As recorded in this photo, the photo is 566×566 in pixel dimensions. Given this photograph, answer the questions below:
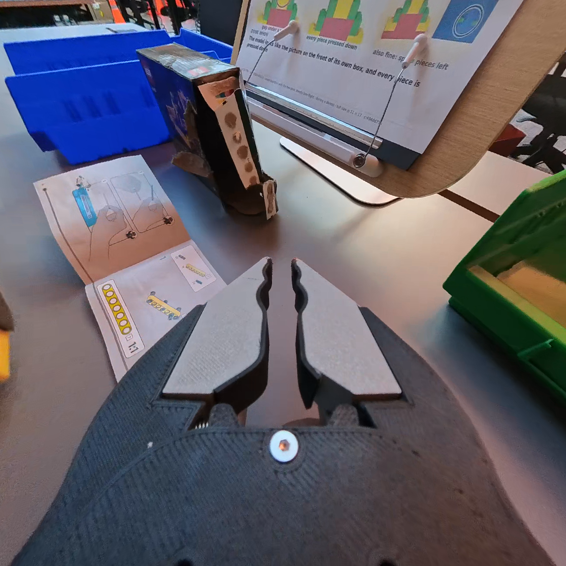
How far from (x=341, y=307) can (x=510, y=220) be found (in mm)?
134

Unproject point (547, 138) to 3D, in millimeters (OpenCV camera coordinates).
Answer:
(1633, -891, 1464)

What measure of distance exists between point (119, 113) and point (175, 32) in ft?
16.542

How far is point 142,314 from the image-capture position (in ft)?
0.644

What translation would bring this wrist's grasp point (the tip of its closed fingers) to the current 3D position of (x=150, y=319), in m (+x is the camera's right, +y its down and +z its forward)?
(-0.108, 0.044, 0.040)

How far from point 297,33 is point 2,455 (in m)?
0.425

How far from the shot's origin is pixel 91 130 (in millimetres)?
323

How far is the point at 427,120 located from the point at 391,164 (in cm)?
3.8

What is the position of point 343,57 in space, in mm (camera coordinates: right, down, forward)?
(58, -214, 225)

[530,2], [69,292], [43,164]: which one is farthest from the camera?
[43,164]

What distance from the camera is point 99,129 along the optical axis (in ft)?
1.074

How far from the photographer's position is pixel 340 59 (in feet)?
0.746

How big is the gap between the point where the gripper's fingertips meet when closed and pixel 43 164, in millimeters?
428

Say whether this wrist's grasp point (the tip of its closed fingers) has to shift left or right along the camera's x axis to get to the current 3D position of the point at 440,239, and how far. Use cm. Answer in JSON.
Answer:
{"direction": "right", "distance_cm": 17.2}

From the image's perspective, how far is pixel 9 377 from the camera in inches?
6.59

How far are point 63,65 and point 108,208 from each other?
0.397 meters

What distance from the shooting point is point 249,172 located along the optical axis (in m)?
0.223

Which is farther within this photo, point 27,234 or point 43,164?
point 43,164

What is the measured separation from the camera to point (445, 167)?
190mm

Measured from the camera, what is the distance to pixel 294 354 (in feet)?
0.590

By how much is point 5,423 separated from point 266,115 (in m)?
0.346

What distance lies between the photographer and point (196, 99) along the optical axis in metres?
0.195

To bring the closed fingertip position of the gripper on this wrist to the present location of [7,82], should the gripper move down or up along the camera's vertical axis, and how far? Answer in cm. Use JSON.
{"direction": "up", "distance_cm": 20.1}

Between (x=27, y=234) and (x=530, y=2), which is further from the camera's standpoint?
(x=27, y=234)

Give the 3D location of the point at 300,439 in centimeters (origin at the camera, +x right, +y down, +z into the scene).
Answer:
(0.4, 3.4, 5.1)

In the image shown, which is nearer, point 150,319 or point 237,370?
point 237,370

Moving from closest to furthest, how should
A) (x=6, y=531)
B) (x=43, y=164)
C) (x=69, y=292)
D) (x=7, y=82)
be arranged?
(x=6, y=531) < (x=69, y=292) < (x=7, y=82) < (x=43, y=164)
